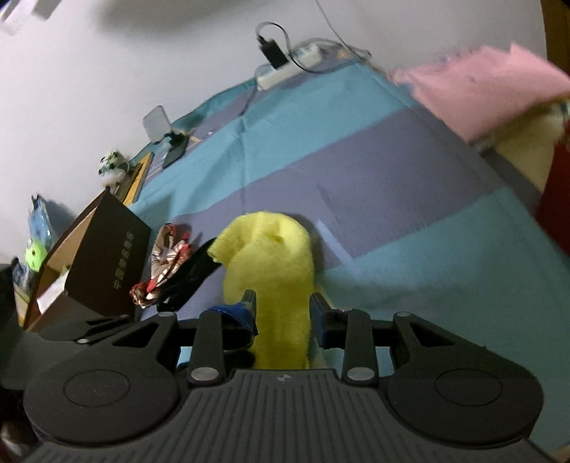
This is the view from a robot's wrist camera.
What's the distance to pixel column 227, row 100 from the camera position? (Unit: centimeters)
62 centimeters
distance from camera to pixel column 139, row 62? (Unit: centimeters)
50 centimeters
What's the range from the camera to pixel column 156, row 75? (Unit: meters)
0.54 meters
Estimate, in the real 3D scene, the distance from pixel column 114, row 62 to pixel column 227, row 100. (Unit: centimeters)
34 centimeters
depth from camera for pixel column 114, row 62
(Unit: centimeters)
48 centimeters
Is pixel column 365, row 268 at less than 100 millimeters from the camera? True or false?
False
